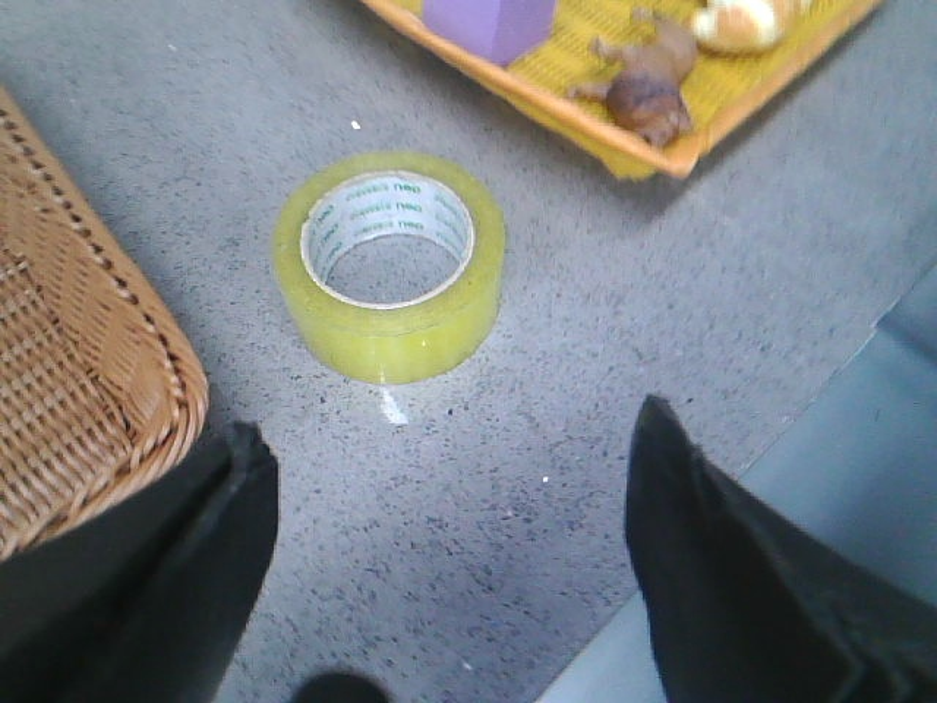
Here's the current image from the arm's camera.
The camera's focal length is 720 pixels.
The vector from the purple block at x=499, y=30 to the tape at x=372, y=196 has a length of fourteen centimetres.
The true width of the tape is ten centimetres.
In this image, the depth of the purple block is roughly forty-two centimetres.
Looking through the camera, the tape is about thirty-seven centimetres away.
